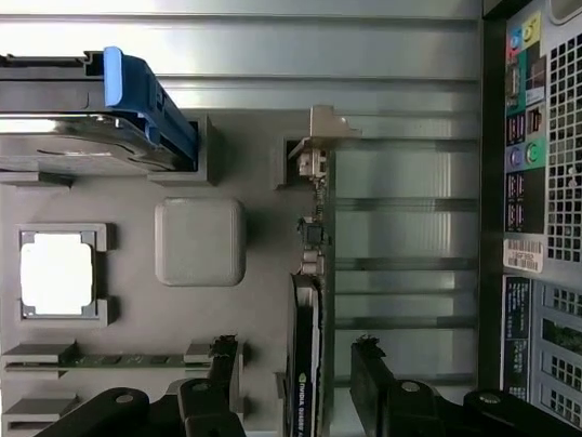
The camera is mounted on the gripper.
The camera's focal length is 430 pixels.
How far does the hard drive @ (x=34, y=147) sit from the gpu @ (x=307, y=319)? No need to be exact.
That's roughly 14 centimetres.
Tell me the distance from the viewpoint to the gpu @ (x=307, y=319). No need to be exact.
The depth is 20 centimetres.
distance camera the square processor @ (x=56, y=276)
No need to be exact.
25 centimetres.
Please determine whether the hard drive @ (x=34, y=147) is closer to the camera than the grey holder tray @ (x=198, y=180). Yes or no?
Yes.
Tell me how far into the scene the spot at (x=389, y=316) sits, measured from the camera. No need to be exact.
Estimated at 29 centimetres.
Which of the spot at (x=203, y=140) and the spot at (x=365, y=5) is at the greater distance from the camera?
The farther one is the spot at (x=365, y=5).
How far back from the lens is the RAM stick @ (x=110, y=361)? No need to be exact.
It's roughly 25 centimetres from the lens.
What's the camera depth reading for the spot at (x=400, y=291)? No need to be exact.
The camera is 29 centimetres from the spot at (x=400, y=291).
